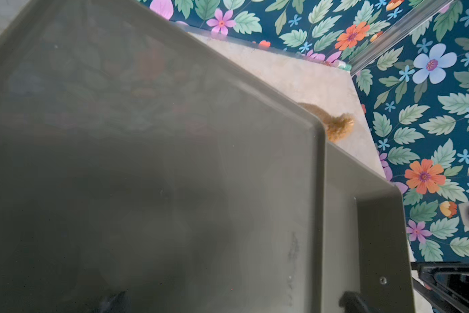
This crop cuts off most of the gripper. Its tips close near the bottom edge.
What's the camera depth reading for the brown plush toy at 338,126? In m, please. Digits only.
0.306
Tell me whether the brown plush toy at 338,126 is left or right of the end effector.
right
